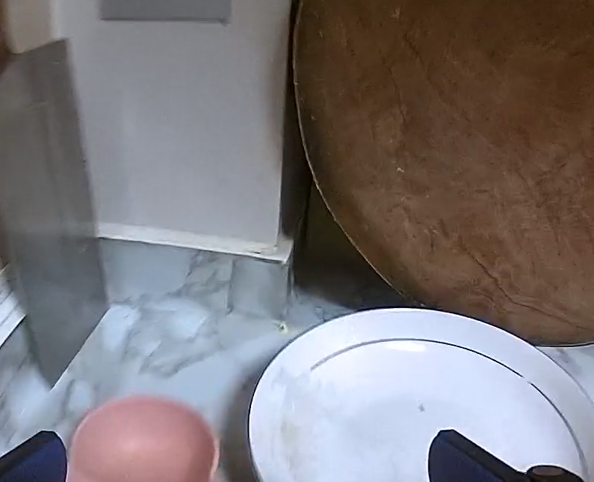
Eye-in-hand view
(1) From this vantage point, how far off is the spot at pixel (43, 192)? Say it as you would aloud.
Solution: twenty-nine centimetres
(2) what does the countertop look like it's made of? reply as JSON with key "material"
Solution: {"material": "marble or marble-look surface"}
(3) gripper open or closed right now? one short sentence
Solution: The gripper is open, with its two fingers well apart.
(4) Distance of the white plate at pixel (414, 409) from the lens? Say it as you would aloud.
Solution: thirty-two centimetres
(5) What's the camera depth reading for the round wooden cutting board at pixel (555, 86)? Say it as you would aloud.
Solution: twenty-eight centimetres
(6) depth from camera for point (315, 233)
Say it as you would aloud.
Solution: forty-five centimetres
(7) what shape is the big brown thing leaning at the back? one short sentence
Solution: It's a large round disc, partly out of frame.
